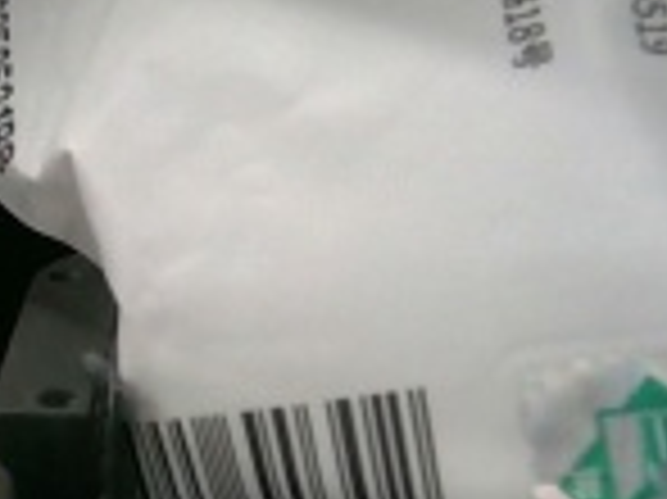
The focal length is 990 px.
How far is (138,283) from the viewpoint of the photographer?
0.08 m

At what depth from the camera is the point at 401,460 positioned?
7.2 cm

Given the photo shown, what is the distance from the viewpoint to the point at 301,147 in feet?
0.26

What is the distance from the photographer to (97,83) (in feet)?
0.28

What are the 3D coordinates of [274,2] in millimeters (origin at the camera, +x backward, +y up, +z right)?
(-83, 21, -5)

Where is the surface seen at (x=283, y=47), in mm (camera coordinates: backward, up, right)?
(-81, 17, -4)

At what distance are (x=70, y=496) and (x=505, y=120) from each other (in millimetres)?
44

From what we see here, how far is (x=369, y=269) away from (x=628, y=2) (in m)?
0.03

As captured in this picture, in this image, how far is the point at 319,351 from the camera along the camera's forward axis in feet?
0.25

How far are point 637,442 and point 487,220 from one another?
1.8 cm

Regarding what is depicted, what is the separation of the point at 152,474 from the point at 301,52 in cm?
3.6

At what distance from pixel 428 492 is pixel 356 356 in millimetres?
11

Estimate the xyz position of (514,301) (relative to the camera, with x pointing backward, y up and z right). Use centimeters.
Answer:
(-7.3, -0.4, 1.3)

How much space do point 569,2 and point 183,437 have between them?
4.5cm

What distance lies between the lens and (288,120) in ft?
0.26

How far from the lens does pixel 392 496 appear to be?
2.86 inches

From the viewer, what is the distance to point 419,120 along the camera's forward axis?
78 millimetres

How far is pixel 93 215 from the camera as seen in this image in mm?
83
